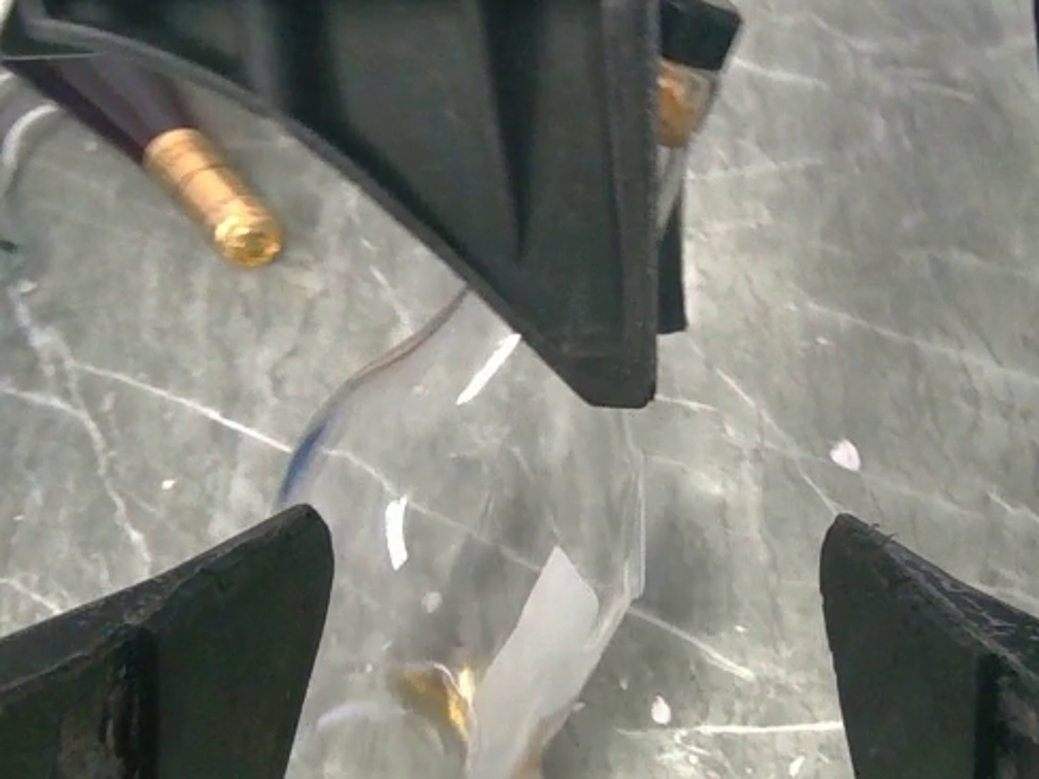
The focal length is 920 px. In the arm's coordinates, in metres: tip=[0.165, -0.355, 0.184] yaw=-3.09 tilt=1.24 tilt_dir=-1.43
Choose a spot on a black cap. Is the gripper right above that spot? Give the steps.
Black cap: pixel (697, 18)
Where the gripper would land: (723, 643)
Gap right in the picture ≈ 0.024 m (measured parallel to the ground, though from here the point appears left of the landing spot)
Gap up in the picture ≈ 0.094 m
Picture right, in the arm's axes = (cos(yaw), sin(yaw)) = (cos(-3.09), sin(-3.09)) = (-0.999, -0.052)
Picture up, in the arm's axes = (-sin(yaw), cos(yaw)) = (0.052, -0.999)
Move = gap right × picture right + gap up × picture up = 0.024 × (-0.999, -0.052) + 0.094 × (0.052, -0.999) = (-0.019, -0.095) m
Goal = tip + move = (0.165, -0.355) + (-0.019, -0.095) = (0.146, -0.450) m
Length of the move = √((-0.019)² + (-0.095)²) = 0.097 m
Lined up (within 0.02 m)? 0.097 ≥ 0.02, so no
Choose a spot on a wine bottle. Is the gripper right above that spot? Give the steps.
Wine bottle: pixel (113, 96)
Where the gripper would land: (723, 643)
Gap right in the picture ≈ -0.248 m
Gap up in the picture ≈ 0.230 m
Picture right, in the arm's axes = (cos(yaw), sin(yaw)) = (cos(-3.09), sin(-3.09)) = (-0.999, -0.052)
Picture up, in the arm's axes = (-sin(yaw), cos(yaw)) = (0.052, -0.999)
Move = gap right × picture right + gap up × picture up = -0.248 × (-0.999, -0.052) + 0.230 × (0.052, -0.999) = (0.260, -0.217) m
Goal = tip + move = (0.165, -0.355) + (0.260, -0.217) = (0.425, -0.572) m
Length of the move = √(0.260² + (-0.217)²) = 0.339 m
Lined up (within 0.02 m)? 0.339 ≥ 0.02, so no
